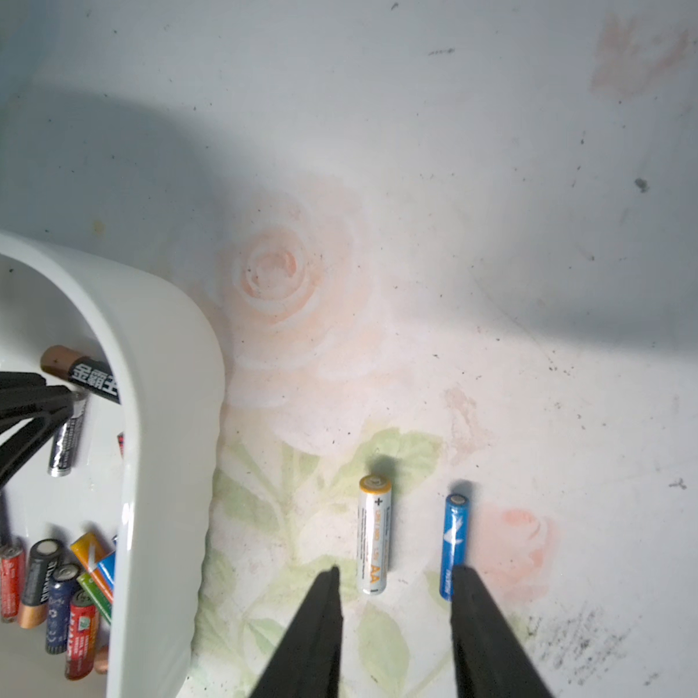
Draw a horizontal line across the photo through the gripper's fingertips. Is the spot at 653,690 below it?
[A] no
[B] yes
B
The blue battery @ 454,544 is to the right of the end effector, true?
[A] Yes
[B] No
A
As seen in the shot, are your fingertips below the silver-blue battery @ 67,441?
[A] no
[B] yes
B
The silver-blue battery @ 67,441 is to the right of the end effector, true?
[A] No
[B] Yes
A
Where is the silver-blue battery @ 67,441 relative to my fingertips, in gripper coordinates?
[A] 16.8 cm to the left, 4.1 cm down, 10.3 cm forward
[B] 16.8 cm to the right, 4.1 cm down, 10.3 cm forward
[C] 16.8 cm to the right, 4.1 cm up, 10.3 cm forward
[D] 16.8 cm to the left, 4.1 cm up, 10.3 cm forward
A
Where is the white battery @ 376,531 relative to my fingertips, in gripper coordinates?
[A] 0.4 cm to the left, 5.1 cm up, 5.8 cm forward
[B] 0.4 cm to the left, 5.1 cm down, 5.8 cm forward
B
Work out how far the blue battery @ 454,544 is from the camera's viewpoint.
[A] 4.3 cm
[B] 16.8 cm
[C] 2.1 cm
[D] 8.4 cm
B
